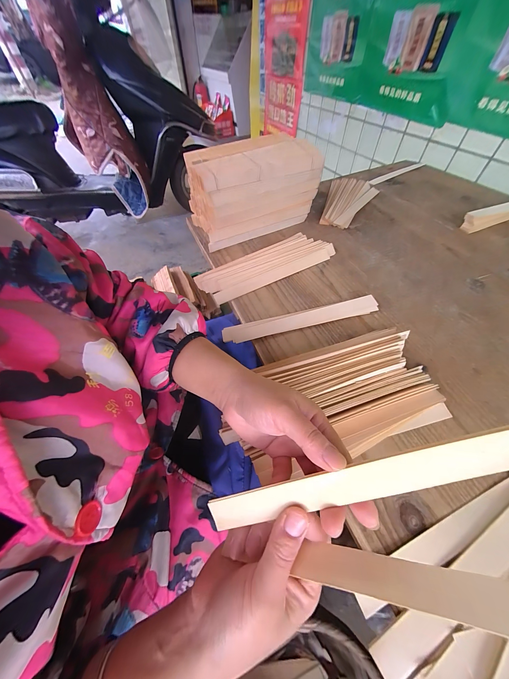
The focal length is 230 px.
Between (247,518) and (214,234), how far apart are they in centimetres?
48.6

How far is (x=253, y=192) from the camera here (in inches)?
17.81

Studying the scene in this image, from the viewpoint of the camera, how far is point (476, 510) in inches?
8.87

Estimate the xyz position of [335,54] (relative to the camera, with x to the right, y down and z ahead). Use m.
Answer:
(0.321, -1.123, 0.899)

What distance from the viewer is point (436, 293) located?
1.302ft

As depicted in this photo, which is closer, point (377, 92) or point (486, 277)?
point (486, 277)

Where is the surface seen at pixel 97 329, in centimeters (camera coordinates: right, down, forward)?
(-12.9, -0.8, 18.7)

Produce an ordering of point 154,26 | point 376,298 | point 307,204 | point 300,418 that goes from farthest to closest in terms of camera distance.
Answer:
point 154,26
point 307,204
point 376,298
point 300,418

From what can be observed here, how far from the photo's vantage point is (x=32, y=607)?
0.399ft

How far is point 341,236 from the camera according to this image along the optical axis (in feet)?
1.70

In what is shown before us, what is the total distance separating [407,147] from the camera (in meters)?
0.78

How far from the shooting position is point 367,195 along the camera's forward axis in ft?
1.99

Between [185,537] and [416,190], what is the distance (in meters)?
0.89

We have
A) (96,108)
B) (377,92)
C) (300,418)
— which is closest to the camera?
(300,418)

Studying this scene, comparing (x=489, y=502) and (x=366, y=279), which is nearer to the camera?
(x=489, y=502)

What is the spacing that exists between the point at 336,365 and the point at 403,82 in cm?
101.7

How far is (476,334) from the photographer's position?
0.34 m

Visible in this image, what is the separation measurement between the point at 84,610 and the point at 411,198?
0.90 m

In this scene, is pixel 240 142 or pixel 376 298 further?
pixel 240 142

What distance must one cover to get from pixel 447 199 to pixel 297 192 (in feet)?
1.32

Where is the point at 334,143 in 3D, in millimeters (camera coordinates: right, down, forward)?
(372, -912, 1061)

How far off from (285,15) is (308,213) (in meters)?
1.21

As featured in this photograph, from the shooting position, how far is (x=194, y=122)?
3.890 ft
